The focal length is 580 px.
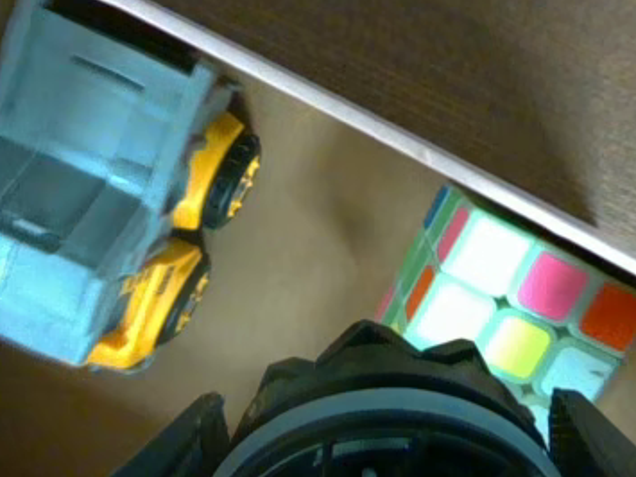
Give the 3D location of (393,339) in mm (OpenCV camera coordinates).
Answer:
(13, 17, 96)

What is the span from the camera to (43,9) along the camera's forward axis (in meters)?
0.136

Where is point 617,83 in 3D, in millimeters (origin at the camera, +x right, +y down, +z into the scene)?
(102, -53, 188)

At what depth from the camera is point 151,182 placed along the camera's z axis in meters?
0.142

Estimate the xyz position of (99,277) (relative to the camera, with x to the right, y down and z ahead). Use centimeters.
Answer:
(-4.9, 0.9, 13.7)

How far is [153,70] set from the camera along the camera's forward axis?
0.137 m

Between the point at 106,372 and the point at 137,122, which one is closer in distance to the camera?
the point at 137,122

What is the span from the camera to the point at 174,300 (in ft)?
0.590

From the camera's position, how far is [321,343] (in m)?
0.220

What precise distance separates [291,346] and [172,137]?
0.350ft

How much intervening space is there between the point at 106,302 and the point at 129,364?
41mm

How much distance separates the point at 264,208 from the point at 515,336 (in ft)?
0.322

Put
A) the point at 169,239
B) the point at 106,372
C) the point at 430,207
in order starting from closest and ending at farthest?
the point at 169,239 < the point at 430,207 < the point at 106,372

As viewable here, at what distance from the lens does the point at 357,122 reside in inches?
4.18

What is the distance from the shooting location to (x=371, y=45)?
19.2 centimetres

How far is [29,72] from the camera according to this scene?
139mm

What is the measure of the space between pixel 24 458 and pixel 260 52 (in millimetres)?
179

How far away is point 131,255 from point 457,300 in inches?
3.23

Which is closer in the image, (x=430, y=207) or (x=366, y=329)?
(x=366, y=329)

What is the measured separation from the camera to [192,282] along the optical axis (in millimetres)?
186

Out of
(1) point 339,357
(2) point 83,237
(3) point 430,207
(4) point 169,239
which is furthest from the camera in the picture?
(3) point 430,207

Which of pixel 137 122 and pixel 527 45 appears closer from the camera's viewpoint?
pixel 137 122
